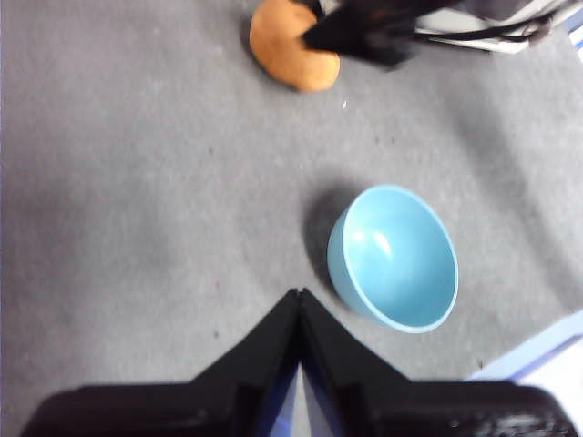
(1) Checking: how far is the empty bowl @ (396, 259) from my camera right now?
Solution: The camera is 38.4 cm from the empty bowl @ (396, 259).
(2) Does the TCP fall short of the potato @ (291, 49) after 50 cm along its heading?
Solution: Nope.
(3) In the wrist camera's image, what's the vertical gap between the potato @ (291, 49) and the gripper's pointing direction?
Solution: Jog 8.3 cm up.
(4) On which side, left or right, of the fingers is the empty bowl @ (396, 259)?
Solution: Right, I think.
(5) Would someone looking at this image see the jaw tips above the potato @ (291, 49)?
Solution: Nope.
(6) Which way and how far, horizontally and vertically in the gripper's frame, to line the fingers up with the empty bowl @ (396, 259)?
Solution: Aligning the claw with the empty bowl @ (396, 259) in gripper coordinates takes 9.0 cm to the right and 9.9 cm down.
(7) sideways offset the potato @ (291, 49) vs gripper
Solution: Estimate: 0.7 cm to the left.
